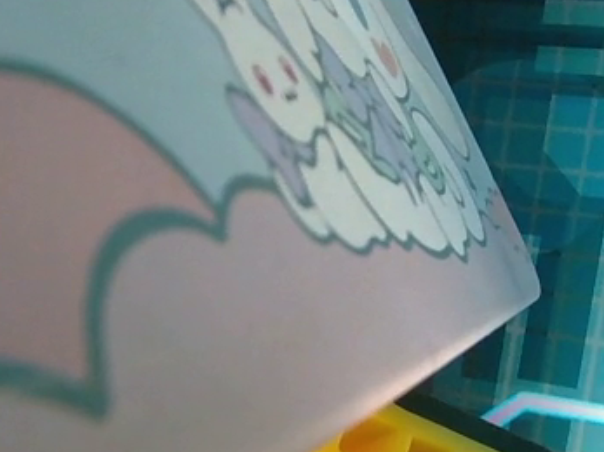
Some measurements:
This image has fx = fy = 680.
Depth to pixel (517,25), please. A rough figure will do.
26 inches
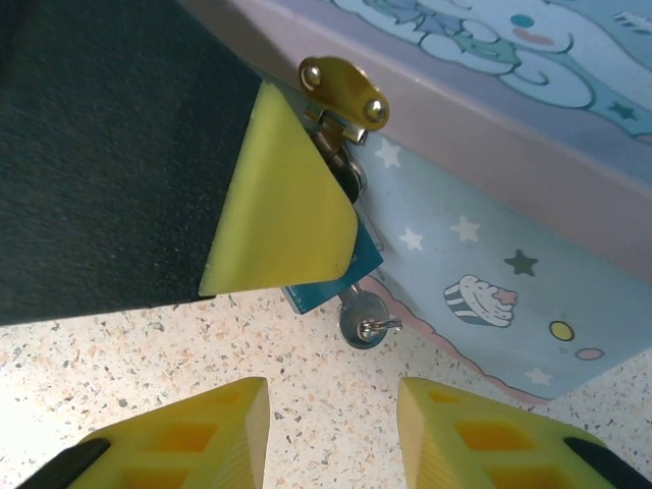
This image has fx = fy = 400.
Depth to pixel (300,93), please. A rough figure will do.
4 inches
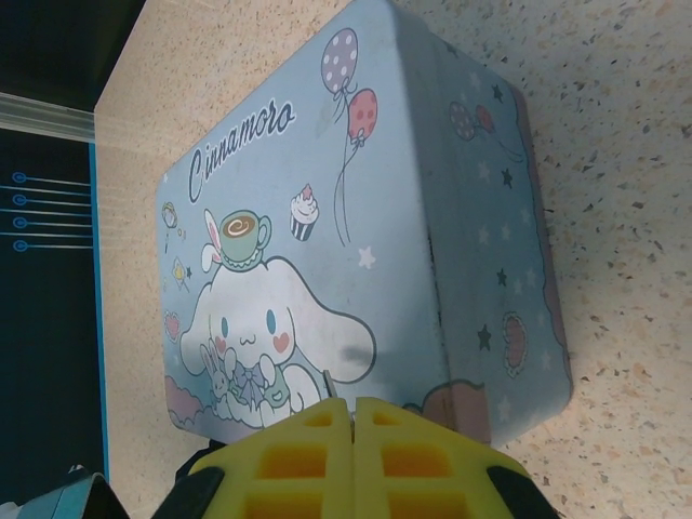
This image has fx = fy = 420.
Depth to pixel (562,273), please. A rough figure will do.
6 inches
